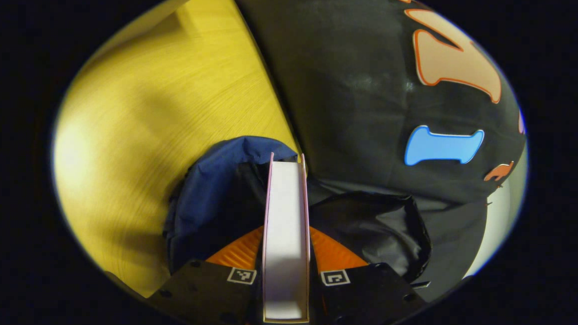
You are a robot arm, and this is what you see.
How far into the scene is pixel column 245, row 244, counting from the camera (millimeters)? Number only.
99
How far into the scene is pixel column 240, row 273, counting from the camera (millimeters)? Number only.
60
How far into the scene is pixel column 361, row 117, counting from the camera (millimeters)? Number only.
326
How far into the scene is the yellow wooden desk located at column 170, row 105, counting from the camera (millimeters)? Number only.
146
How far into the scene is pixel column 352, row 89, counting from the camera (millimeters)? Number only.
279
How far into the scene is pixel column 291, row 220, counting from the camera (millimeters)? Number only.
114
